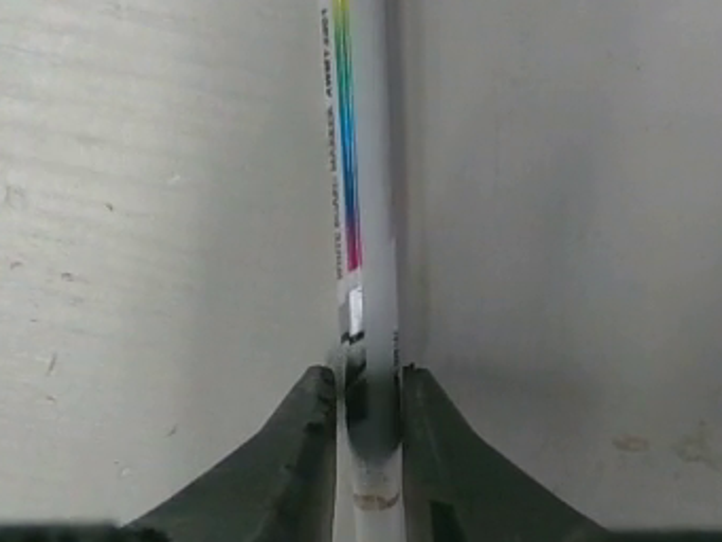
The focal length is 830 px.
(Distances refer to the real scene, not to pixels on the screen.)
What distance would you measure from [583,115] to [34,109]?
95mm

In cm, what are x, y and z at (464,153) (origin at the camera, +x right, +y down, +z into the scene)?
(1.8, -2.0, 14.4)

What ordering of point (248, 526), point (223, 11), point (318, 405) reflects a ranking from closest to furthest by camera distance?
point (248, 526) < point (318, 405) < point (223, 11)

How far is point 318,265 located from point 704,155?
0.07 m

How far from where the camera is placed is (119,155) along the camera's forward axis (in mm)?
145

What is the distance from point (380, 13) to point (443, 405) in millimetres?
64

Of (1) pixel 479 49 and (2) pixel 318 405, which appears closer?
(2) pixel 318 405

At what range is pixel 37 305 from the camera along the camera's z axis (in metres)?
0.15

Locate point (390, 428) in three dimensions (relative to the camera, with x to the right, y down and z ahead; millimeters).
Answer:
(5, 29, 149)

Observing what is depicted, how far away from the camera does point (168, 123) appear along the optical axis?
0.14 metres

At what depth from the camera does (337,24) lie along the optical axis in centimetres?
13.3

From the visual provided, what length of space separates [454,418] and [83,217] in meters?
0.08

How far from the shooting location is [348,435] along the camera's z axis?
0.15 meters

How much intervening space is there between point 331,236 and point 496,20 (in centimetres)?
4.6

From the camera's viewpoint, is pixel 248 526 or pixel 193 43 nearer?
pixel 248 526

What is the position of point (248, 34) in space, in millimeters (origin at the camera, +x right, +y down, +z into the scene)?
(-19, -40, 140)

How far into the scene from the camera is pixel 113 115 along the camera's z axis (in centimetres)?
14.4

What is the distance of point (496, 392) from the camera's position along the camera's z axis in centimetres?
15.4

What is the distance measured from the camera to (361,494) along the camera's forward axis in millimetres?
152

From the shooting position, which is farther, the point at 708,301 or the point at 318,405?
the point at 708,301

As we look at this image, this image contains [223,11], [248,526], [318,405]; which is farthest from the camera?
[223,11]

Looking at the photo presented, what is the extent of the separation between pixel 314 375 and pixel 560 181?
55mm

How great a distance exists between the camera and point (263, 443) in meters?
0.10
